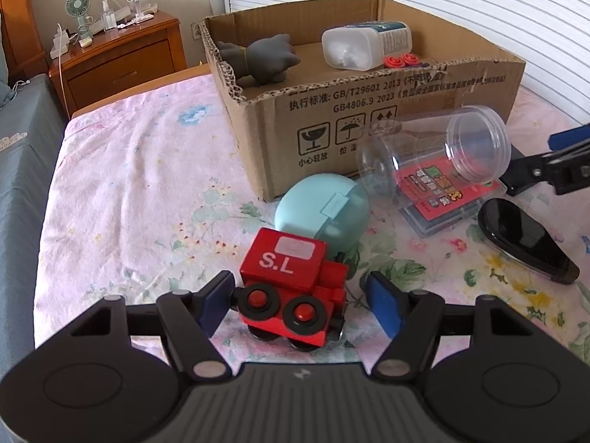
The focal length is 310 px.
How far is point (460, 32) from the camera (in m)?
0.264
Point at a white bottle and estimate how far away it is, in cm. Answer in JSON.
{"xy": [364, 45], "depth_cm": 27.1}
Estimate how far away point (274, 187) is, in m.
0.194
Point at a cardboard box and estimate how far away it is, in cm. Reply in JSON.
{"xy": [347, 123], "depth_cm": 17.9}
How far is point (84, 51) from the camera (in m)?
0.739
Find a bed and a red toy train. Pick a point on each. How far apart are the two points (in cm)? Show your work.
Bed: pixel (138, 194), depth ≈ 21.3 cm
Red toy train: pixel (289, 278), depth ≈ 13.5 cm
Offset across the image ≈ 12.5 cm
Depth offset = 21.3 - 13.5 = 7.8 cm
Total distance = sqrt(offset across the image^2 + depth offset^2) = sqrt(12.5^2 + 7.8^2) = 14.7 cm
